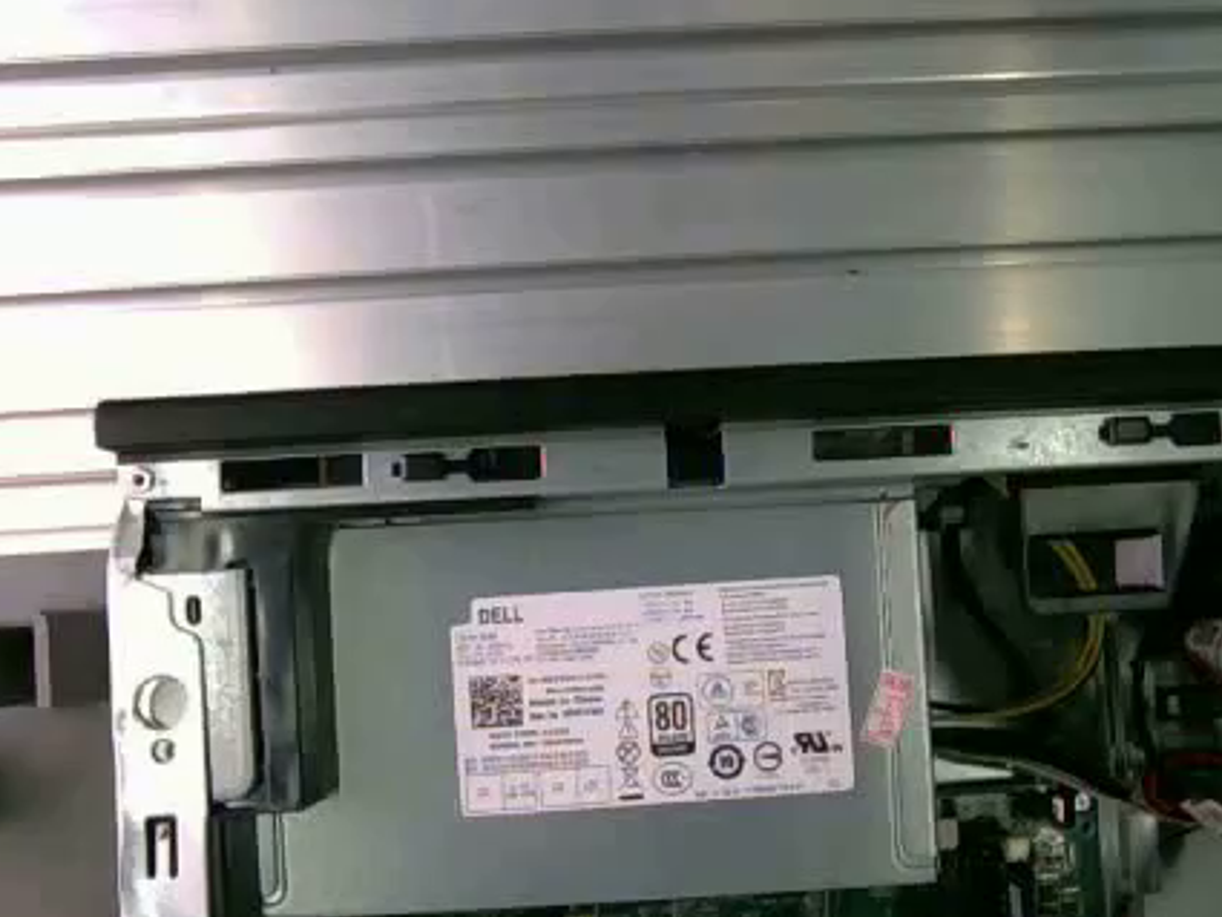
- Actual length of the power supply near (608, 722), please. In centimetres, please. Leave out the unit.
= 11.5
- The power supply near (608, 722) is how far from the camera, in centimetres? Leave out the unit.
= 22.3
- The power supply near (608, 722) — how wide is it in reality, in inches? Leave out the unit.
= 3.0
